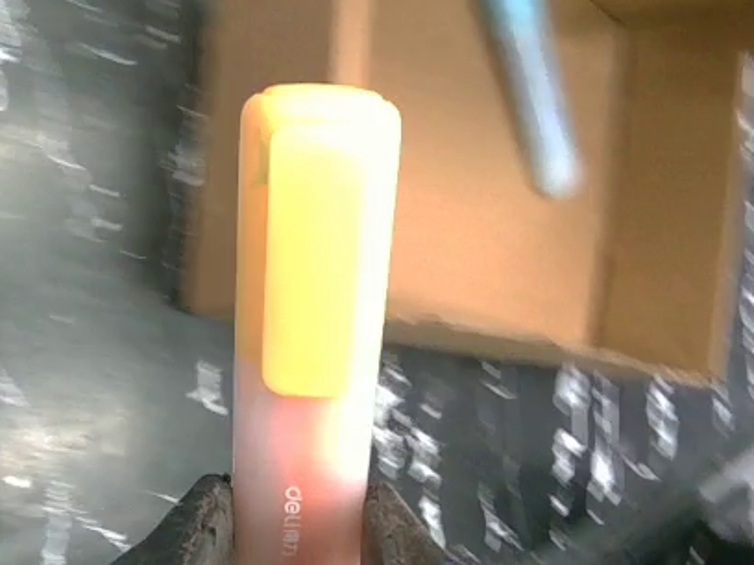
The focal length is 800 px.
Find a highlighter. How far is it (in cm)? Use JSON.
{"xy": [320, 128], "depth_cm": 11.0}
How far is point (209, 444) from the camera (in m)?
0.256
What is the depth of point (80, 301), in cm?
22.2
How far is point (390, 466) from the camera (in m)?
0.318
